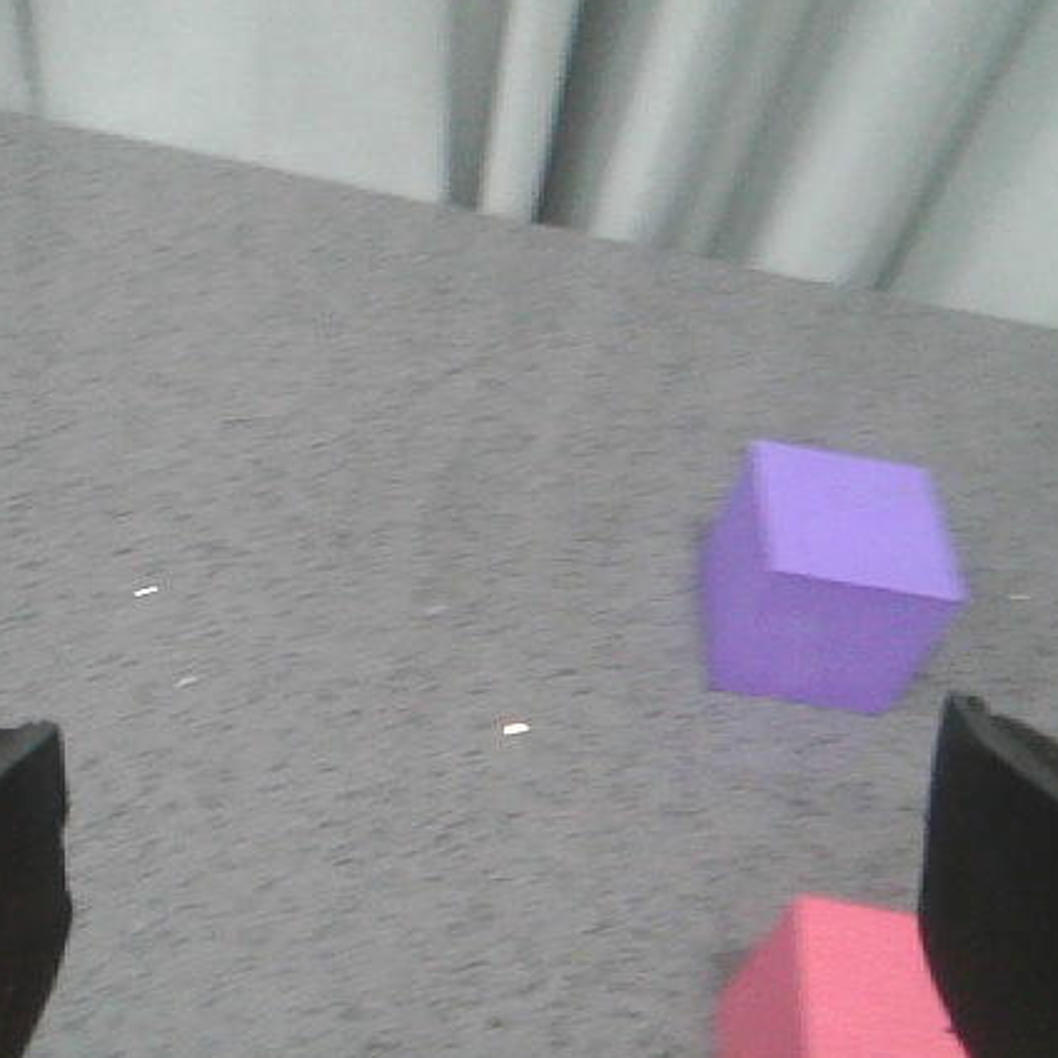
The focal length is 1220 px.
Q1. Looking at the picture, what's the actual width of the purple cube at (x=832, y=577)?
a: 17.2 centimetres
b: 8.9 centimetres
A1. b

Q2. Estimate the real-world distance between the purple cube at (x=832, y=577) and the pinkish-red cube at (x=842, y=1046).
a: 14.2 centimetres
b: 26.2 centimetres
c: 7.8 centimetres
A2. a

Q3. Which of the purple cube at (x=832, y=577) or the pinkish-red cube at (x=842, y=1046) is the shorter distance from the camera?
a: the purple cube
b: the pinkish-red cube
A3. b

